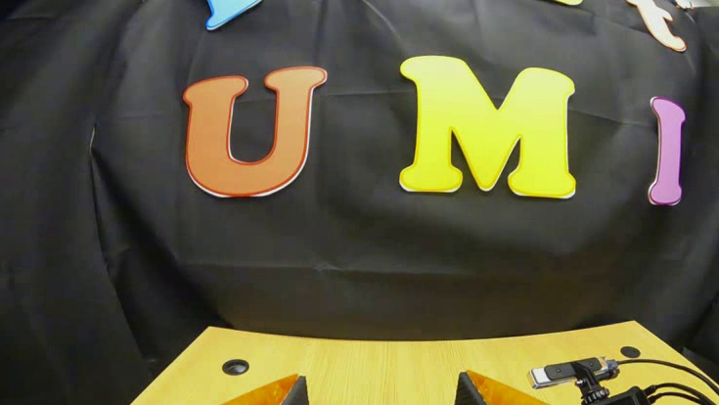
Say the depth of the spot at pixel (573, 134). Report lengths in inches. Roughly 18.9 inches.
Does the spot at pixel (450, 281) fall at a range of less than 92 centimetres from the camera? Yep.
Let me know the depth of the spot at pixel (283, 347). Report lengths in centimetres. Roughly 51.2 centimetres.
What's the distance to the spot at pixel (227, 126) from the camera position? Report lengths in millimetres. Roughly 547 millimetres.
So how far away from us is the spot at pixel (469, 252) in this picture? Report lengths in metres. Roughly 0.513 metres.
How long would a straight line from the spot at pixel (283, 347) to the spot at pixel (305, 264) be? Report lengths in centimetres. Roughly 18.9 centimetres.
